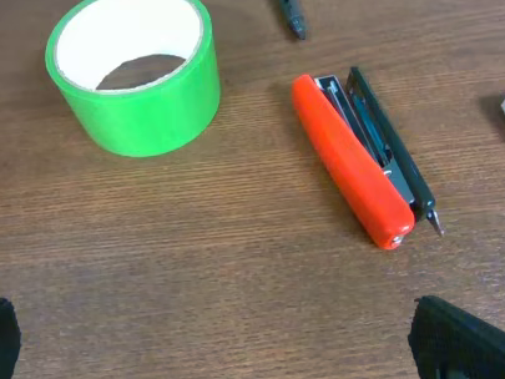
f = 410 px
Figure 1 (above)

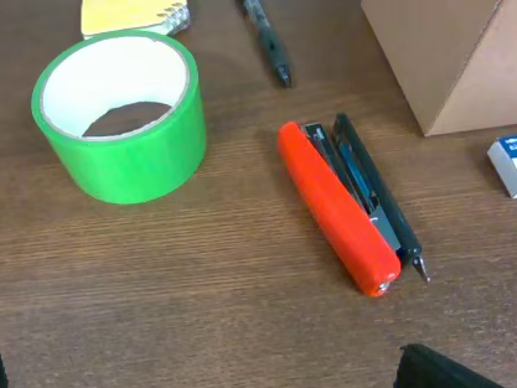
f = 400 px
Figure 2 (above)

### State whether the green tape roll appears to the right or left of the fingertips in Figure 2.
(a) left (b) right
(a) left

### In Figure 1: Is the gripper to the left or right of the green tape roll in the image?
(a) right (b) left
(a) right

